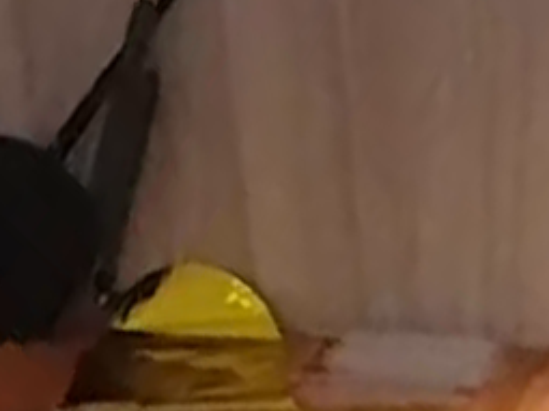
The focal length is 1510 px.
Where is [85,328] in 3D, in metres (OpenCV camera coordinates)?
(-0.108, 0.070, 0.865)

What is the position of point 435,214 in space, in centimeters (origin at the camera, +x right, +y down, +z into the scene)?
(8.9, 0.5, 82.7)

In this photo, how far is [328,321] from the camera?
0.85 m

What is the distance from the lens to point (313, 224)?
83.2 cm

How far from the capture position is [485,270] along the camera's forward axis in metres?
0.85

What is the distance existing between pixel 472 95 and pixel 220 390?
0.20 meters

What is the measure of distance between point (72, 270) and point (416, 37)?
238 mm

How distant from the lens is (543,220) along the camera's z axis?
83.9cm

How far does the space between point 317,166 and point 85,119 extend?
0.422 ft

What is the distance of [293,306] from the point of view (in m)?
0.85

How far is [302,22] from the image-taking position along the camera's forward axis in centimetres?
77.9

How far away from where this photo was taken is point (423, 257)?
2.762ft

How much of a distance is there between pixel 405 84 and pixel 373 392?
0.16 m

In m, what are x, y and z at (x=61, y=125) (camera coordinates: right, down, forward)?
(-0.116, -0.043, 0.826)

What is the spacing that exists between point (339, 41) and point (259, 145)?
7.6cm

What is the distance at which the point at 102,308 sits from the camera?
0.86 meters

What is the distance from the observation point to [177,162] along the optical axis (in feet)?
2.71

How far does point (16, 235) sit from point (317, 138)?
0.599 feet
